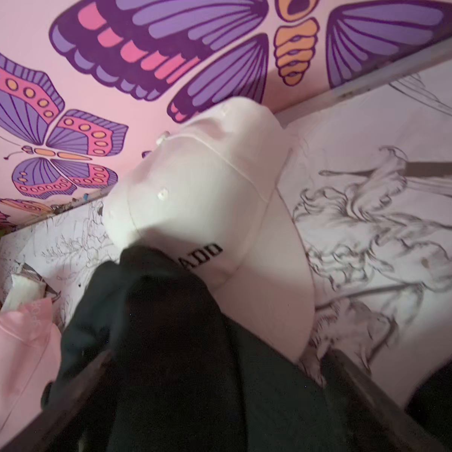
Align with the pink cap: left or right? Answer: Going by the photo, left.
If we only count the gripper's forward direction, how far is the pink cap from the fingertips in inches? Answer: Roughly 5.2 inches.
